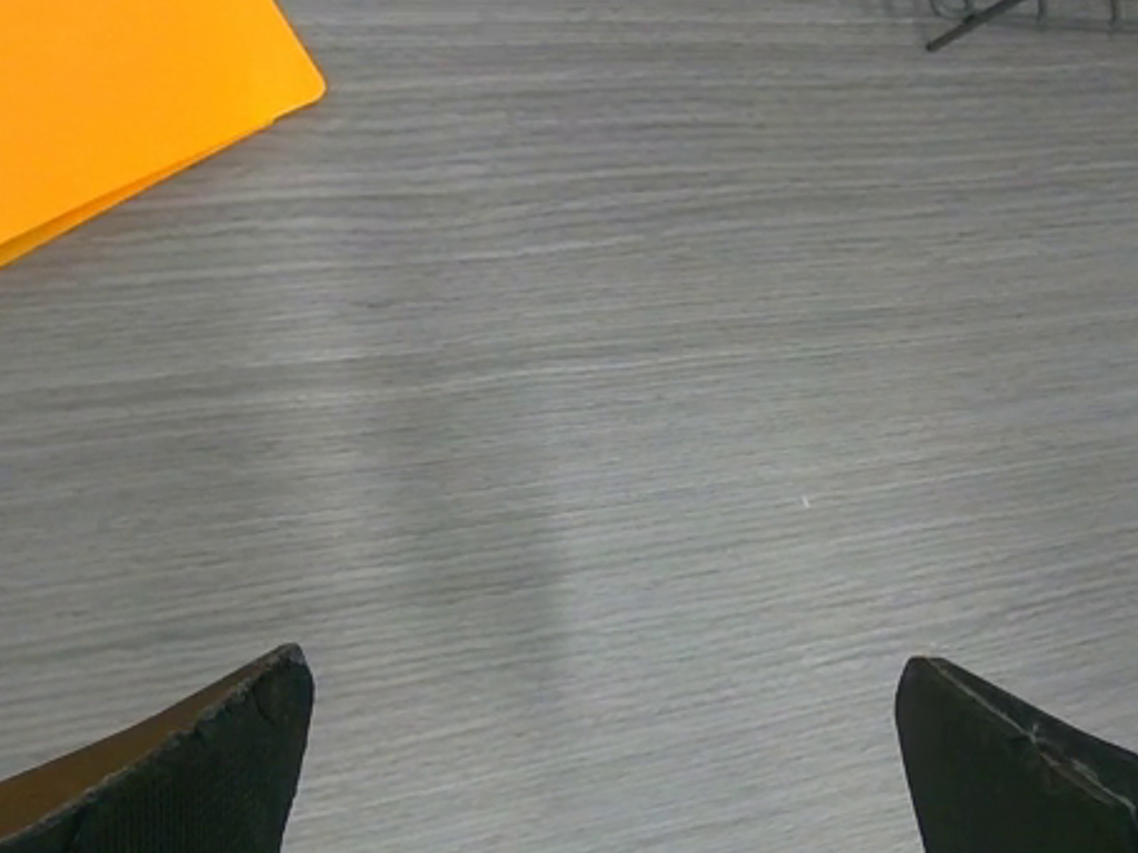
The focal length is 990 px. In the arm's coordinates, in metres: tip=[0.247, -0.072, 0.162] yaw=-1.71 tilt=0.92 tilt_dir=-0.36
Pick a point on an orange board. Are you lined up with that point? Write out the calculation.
Orange board: pixel (18, 83)
Going straight down, the gripper lands at: (475, 618)
Gap right in the picture ≈ -0.119 m
Gap up in the picture ≈ 0.139 m
Picture right, in the arm's axes = (cos(yaw), sin(yaw)) = (cos(-1.71), sin(-1.71)) = (-0.139, -0.990)
Picture up, in the arm's axes = (-sin(yaw), cos(yaw)) = (0.990, -0.139)
Move = gap right × picture right + gap up × picture up = -0.119 × (-0.139, -0.990) + 0.139 × (0.990, -0.139) = (0.154, 0.098) m
Target = tip + move = (0.247, -0.072) + (0.154, 0.098) = (0.401, 0.026) m
Distance to move = √(0.154² + 0.098²) = 0.183 m
Lined up (within 0.02 m)? 0.183 ≥ 0.02, so no
